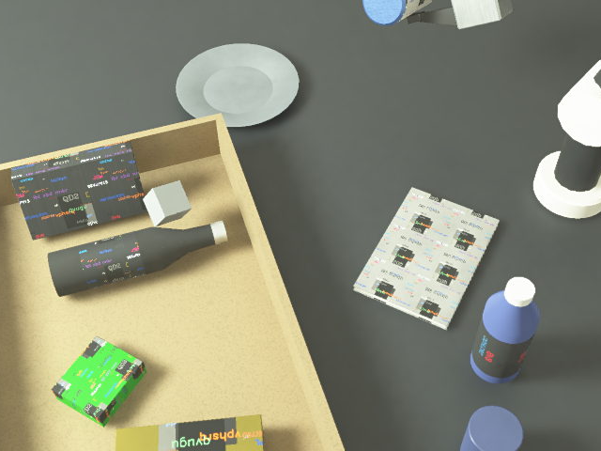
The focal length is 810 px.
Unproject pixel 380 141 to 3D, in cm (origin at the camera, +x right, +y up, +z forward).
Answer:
(12.3, 12.9, 123.9)

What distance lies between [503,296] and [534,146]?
411mm

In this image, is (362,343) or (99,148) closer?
(362,343)

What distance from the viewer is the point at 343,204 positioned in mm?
1163

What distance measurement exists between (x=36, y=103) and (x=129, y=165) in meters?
0.309

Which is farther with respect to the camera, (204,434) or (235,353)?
(235,353)

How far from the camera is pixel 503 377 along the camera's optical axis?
97.0 centimetres

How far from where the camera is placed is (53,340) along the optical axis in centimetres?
102.9

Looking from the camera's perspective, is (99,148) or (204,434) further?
(99,148)

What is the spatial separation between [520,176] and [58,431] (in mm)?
728

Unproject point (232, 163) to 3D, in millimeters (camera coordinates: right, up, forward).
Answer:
(-94, 85, 1115)

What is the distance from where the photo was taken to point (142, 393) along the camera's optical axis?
98.1cm

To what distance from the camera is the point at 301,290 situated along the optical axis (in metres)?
1.073

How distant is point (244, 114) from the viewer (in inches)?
50.12

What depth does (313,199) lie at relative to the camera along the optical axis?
117.0cm

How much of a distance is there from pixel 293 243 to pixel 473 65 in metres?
0.473

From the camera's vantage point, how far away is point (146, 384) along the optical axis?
0.988 metres
